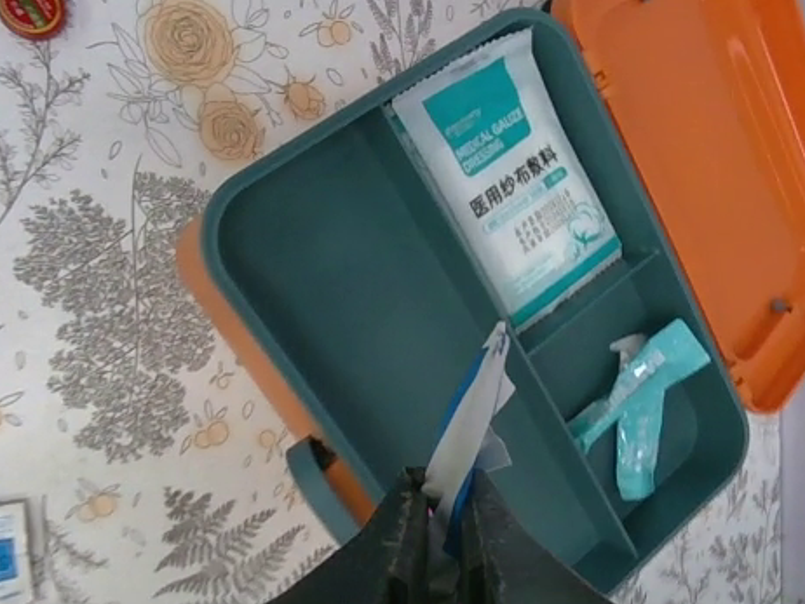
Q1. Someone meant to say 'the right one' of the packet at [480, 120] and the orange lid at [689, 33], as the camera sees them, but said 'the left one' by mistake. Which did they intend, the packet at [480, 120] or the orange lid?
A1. the orange lid

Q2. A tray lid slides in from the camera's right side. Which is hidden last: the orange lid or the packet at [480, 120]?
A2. the packet

